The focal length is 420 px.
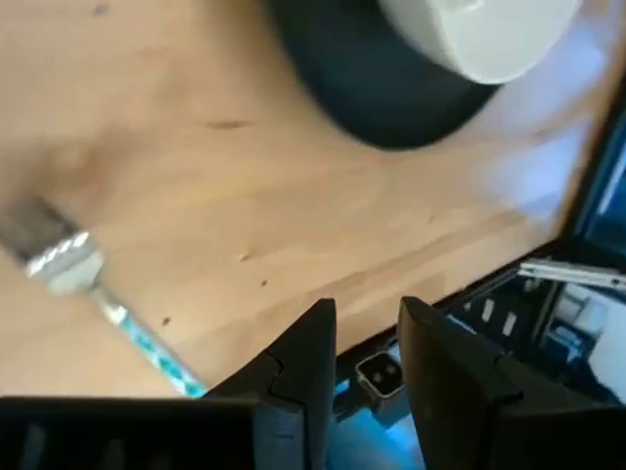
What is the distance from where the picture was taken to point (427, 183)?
371 mm

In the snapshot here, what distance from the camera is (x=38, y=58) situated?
168 mm

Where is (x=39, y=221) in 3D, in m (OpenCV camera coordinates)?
(-0.124, -0.006, 0.193)

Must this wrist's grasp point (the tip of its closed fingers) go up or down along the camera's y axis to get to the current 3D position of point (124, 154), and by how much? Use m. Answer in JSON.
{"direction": "up", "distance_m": 0.059}

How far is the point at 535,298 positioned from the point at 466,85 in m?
0.540

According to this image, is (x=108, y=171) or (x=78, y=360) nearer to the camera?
(x=108, y=171)

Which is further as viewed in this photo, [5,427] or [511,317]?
[511,317]

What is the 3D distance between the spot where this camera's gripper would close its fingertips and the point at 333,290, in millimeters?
245

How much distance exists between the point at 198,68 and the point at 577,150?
535 millimetres

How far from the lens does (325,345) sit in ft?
0.258

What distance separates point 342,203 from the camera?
1.028 ft

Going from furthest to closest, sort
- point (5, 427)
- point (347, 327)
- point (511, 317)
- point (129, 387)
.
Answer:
point (511, 317), point (347, 327), point (129, 387), point (5, 427)

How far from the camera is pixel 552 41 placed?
0.813 ft

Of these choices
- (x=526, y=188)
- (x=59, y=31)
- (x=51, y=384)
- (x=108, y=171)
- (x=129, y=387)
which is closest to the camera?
(x=59, y=31)

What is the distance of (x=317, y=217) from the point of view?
303 millimetres

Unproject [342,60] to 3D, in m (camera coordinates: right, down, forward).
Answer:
(0.017, -0.100, 0.242)

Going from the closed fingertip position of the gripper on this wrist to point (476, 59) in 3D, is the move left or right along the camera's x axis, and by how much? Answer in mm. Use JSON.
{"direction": "right", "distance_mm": 79}

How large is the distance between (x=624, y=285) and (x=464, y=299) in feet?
0.840

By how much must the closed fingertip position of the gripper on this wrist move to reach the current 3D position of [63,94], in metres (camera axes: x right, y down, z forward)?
(-0.117, -0.079, 0.069)

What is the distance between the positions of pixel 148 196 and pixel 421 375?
183 mm

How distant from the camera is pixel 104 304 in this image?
9.11 inches

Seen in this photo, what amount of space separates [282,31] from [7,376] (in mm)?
218

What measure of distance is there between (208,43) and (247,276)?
145 millimetres

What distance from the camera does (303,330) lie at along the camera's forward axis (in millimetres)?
79

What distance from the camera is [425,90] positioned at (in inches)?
11.27

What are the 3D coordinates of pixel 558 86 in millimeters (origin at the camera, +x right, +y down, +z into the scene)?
(264, -159, 446)

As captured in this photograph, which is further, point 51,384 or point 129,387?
point 129,387
